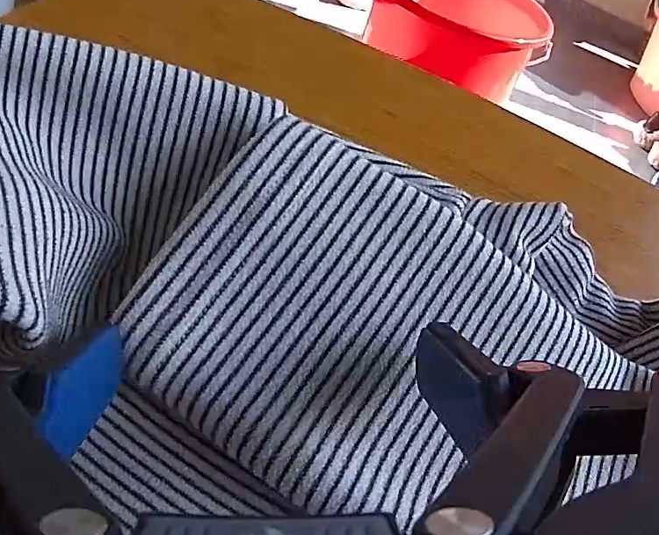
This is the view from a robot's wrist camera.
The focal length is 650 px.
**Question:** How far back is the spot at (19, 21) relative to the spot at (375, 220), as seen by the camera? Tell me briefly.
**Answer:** Roughly 134 millimetres.

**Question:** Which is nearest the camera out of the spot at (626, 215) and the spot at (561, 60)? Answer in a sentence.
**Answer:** The spot at (626, 215) is closer to the camera.

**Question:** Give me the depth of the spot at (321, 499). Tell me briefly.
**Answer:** Close to 134 millimetres.

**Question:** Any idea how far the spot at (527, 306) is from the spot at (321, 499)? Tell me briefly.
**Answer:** Straight line: 69 millimetres.

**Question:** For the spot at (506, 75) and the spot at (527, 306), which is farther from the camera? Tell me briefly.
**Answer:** the spot at (506, 75)

